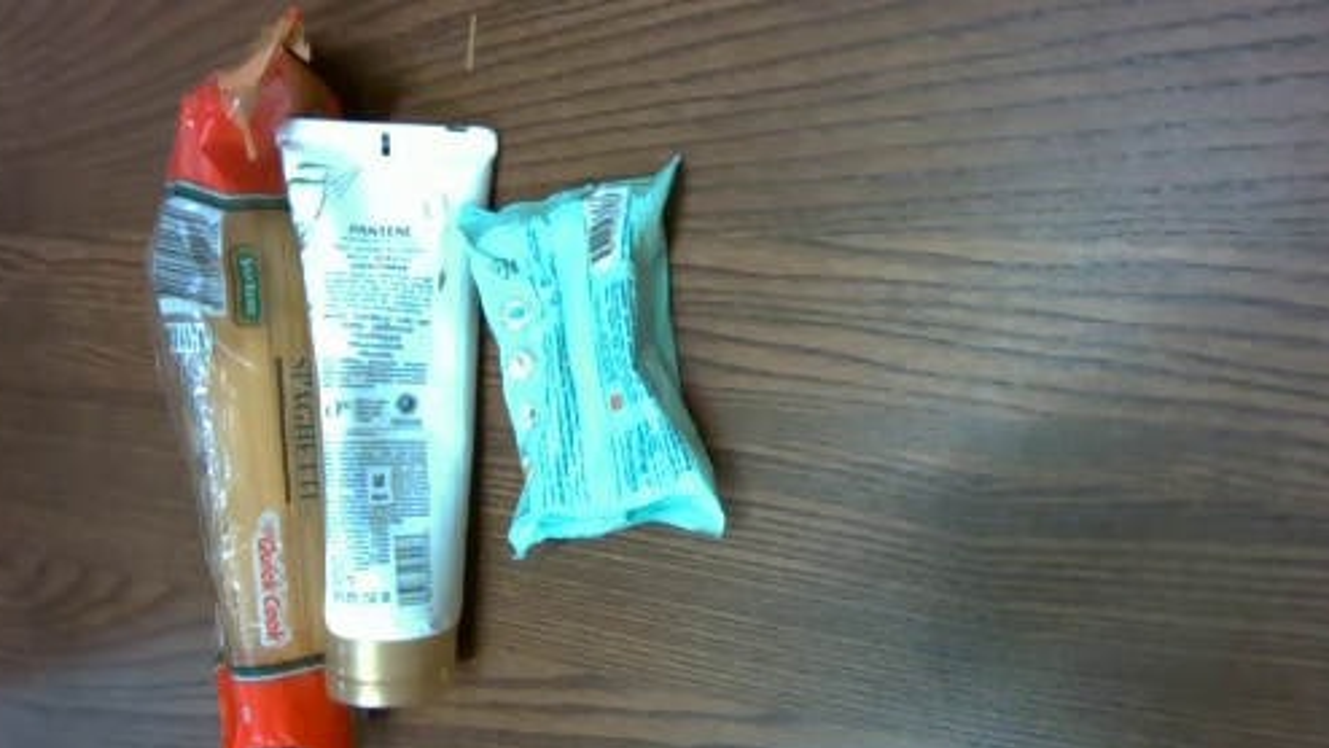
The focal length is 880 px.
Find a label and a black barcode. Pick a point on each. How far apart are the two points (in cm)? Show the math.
Label: pixel (264, 539), depth ≈ 32.3 cm
Black barcode: pixel (186, 270), depth ≈ 31.0 cm
Gap across the image ≈ 10.0 cm
Depth gap = 32.3 − 31.0 = 1.3 cm
Distance = √(gap across the image² + depth gap²) = √(10.0² + 1.3²) = 10.1 cm
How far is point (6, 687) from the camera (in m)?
0.468
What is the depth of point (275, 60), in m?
0.291
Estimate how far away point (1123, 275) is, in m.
0.259
